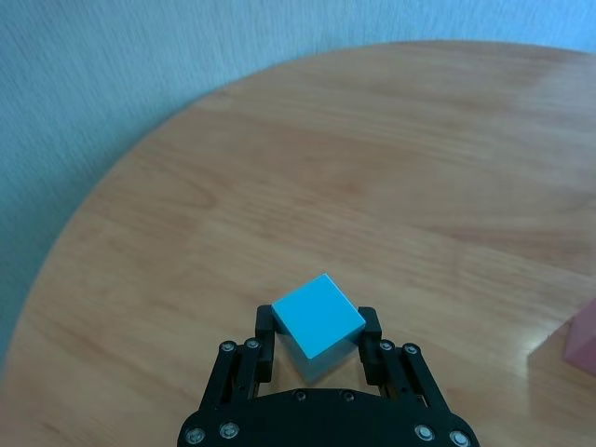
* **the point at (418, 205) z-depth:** 25.4 cm
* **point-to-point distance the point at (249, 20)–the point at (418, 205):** 25.6 cm
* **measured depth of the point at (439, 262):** 22.1 cm
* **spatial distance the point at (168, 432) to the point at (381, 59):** 39.5 cm
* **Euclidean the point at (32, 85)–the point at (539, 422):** 39.6 cm
